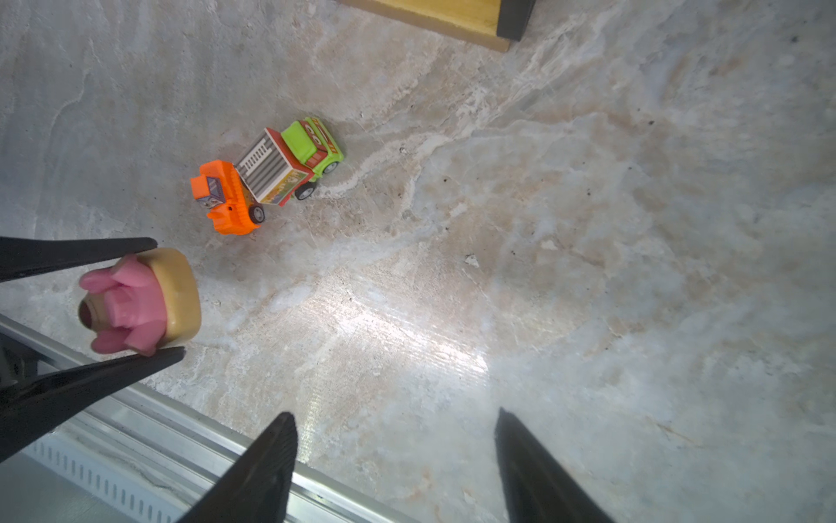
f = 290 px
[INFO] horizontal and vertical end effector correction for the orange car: left 10 centimeters / up 3 centimeters
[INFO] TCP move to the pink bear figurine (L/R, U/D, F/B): left 12 centimeters / up 1 centimeter / forward 5 centimeters
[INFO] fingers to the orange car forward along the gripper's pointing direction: 12 centimeters
